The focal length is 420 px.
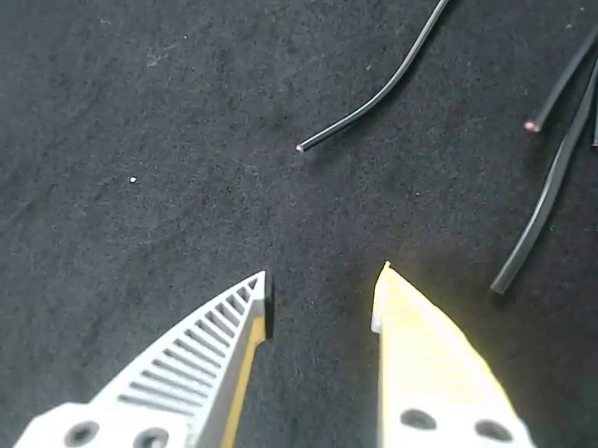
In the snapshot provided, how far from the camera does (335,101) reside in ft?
0.537

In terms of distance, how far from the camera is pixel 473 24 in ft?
0.523

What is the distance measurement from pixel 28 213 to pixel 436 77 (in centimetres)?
17.2

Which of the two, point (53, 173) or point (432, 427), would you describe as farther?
point (53, 173)

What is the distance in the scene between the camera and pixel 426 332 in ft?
0.329

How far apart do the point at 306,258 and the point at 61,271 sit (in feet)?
0.327

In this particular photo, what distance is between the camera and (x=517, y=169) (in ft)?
0.490

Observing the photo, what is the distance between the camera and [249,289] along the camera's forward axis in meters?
0.117

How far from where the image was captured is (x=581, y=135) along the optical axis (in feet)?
0.484

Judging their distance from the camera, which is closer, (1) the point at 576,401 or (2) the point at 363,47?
(1) the point at 576,401

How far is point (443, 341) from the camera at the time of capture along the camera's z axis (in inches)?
3.80

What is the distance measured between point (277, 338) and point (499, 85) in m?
0.122

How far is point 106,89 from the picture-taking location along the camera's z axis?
7.12 inches

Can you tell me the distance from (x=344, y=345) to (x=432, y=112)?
0.091m

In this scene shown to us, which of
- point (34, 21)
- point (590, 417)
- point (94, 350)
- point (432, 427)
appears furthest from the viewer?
point (34, 21)

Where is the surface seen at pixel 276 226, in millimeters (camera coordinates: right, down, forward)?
(-5, 3, 160)

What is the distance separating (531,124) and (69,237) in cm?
17.9

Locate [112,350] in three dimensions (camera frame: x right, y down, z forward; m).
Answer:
(-0.068, 0.051, 0.164)

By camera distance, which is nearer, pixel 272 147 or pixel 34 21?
pixel 272 147

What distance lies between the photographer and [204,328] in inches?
4.08

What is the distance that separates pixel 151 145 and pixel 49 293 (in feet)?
0.237

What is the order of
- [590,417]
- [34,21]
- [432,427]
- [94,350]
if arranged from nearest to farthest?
[432,427]
[590,417]
[94,350]
[34,21]

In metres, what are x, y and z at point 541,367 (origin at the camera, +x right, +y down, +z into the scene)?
(0.083, 0.049, 0.139)
